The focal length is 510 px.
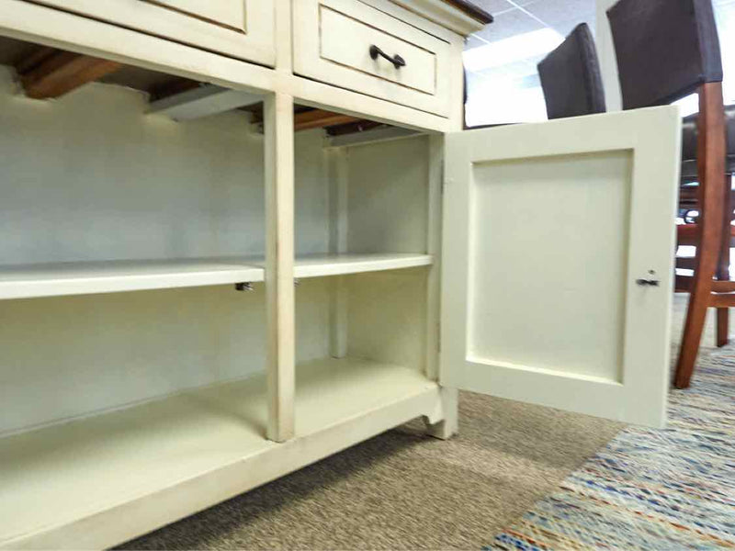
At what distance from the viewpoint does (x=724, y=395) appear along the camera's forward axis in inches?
54.7

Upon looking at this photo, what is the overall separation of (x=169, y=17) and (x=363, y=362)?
0.83m

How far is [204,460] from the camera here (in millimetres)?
660

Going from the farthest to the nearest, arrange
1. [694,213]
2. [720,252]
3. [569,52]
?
[694,213]
[720,252]
[569,52]

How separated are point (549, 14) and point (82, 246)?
3.70 m

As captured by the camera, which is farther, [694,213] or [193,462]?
[694,213]

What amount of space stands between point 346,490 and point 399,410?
167mm

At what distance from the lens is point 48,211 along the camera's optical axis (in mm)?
792

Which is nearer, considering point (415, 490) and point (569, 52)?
point (415, 490)

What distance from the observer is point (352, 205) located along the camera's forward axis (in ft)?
4.08

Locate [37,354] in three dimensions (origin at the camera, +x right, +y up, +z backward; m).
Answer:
(-0.51, -0.12, -0.79)

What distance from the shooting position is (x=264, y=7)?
665 millimetres

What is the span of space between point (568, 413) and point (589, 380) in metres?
0.44

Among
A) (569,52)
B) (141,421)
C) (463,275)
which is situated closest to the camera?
(141,421)

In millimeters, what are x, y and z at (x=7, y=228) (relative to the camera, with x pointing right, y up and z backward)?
(-534, 70, -756)

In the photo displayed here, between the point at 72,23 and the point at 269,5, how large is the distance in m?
0.26

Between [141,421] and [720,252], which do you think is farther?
[720,252]

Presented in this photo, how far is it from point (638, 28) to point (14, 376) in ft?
5.83

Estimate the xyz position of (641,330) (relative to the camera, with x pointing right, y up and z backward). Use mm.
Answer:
(423, -84, -785)

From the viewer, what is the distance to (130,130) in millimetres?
887

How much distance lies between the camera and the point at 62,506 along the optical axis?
55cm

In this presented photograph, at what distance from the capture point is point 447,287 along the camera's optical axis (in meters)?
0.99

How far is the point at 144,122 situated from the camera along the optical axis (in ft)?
2.96
